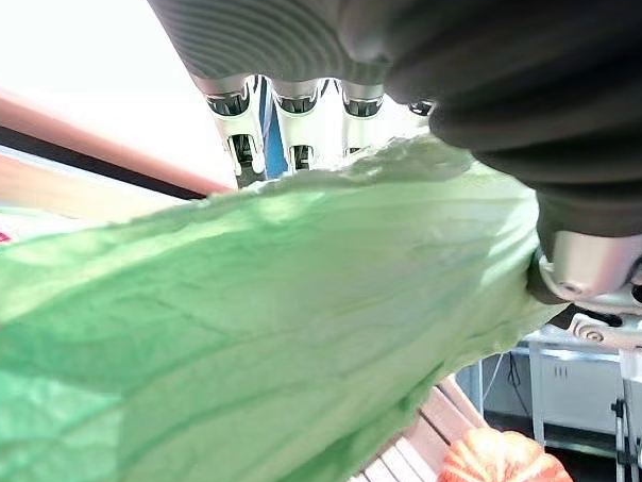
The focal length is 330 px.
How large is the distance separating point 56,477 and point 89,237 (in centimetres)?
7.8

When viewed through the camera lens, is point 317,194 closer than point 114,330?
No

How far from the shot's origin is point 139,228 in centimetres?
11.4

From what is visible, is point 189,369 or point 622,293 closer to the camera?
point 189,369

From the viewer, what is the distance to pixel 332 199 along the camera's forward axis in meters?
0.11

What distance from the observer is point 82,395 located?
7.7cm

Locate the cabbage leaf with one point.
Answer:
(252, 325)

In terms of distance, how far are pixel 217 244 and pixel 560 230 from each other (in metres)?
0.09

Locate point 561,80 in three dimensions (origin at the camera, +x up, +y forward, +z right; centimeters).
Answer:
(2.5, 5.2, 3.7)

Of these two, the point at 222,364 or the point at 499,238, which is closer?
the point at 222,364

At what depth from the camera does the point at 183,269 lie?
9.8 cm

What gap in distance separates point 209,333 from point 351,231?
5.2 cm

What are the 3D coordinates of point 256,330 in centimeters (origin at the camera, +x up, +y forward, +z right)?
(-2.6, 9.5, -1.8)

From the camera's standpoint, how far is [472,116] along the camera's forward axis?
0.193 feet

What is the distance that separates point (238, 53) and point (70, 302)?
0.250ft

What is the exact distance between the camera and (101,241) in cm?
12.1

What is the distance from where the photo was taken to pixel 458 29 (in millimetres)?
48

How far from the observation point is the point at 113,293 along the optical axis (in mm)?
89
